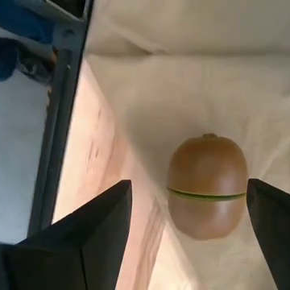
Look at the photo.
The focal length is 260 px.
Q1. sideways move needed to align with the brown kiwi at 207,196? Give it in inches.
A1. right 0.4 in

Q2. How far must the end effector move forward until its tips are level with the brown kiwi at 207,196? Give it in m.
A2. 0.031 m

